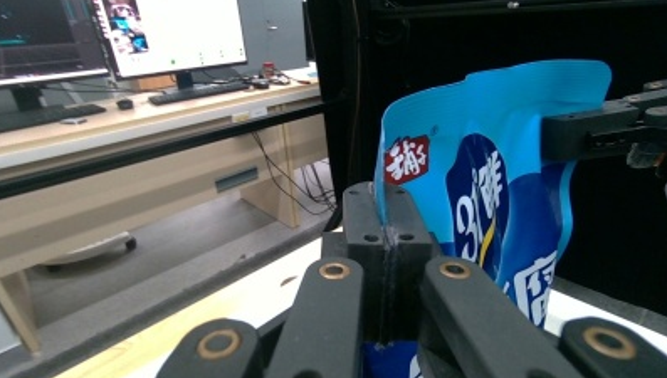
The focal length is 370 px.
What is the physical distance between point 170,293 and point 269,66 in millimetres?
1254

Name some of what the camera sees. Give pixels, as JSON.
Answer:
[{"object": "pouch", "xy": [491, 200]}]

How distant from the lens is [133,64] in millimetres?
1560

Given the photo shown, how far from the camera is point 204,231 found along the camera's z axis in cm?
198.8

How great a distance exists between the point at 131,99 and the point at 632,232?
194.3 cm

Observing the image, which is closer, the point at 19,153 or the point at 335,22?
the point at 19,153

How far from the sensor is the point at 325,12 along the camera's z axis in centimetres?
136.7

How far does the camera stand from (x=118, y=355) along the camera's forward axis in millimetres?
519

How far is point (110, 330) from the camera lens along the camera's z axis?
1.373 m

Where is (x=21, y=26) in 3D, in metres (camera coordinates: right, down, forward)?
(-1.134, -0.592, 1.331)

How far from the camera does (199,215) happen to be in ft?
7.050

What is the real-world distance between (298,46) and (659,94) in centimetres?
545.8

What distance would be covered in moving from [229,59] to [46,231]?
1.065 m

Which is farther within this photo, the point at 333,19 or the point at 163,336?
the point at 333,19

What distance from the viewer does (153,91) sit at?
177.3 cm

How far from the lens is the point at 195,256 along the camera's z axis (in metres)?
1.777

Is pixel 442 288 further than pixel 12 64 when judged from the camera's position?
No

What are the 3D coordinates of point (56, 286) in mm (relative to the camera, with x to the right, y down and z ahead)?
(-1245, 438, 1632)
